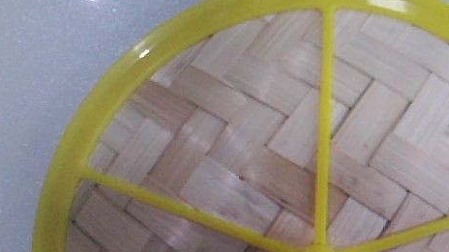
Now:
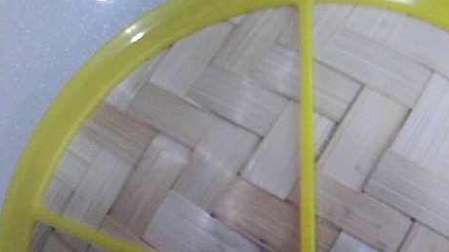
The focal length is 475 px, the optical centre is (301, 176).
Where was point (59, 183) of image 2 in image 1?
[105, 146]
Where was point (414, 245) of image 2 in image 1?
[408, 212]
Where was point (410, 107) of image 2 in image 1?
[411, 100]
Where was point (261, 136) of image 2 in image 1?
[286, 115]
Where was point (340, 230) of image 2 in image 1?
[348, 196]
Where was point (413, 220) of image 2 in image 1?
[408, 192]
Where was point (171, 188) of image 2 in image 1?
[206, 154]
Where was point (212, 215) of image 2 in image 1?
[241, 178]
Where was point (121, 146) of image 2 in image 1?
[163, 117]
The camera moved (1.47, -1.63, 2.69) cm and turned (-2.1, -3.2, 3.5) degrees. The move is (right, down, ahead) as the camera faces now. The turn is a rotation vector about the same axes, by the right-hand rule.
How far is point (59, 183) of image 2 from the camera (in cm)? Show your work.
Same point in image 1: (105, 146)
Lens distortion: small
Corrected for the turn = (105, 146) rotated by (2.1, 3.2, -3.5) degrees = (133, 140)
Shift in x = 133 - 59 = 74 px
Pixels from centre = 133 - 301 = -168 px
Depth = (focal length * move right - pixels from centre * move ahead) / shift = (475 * 1.47 - (-168) * 2.69) / 74 = (698.25 - (-451.92)) / 74 = 1150.17 / 74 = 15.5 cm
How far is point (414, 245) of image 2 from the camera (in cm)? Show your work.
Same point in image 1: (408, 212)
Lens distortion: small
Corrected for the turn = (408, 212) rotated by (2.1, 3.2, -3.5) degrees = (438, 187)
Shift in y = 187 - 245 = -58 px
Pixels from centre = 187 - 176 = 11 px
Depth = (focal length * move down - pixels from centre * move ahead) / shift = (475 * (-1.63) - 11 * 2.69) / (-58) = (-774.25 - 29.59) / (-58) = -803.84 / (-58) = 13.9 cm
